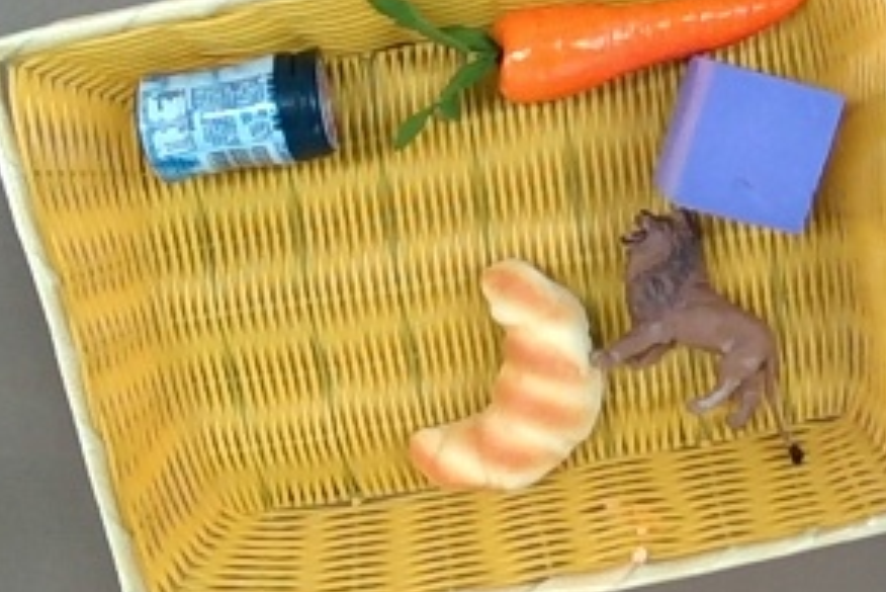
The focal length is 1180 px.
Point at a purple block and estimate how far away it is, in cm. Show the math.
Location: (747, 144)
Endpoints: (670, 126), (823, 165)
Span in pixels = √((823 − 670)² + (165 − 126)²) = 158 px
True span ≈ 6.7 cm
Distance = focal length × true span / span in pixels = 1180 × 6.7 / 158 = 50.0 cm
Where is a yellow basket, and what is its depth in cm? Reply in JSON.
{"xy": [268, 326], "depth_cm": 57.2}
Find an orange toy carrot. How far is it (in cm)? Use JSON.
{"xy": [550, 53], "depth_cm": 51.0}
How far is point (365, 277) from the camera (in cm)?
56.7
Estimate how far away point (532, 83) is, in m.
0.514
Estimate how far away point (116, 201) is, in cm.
54.6
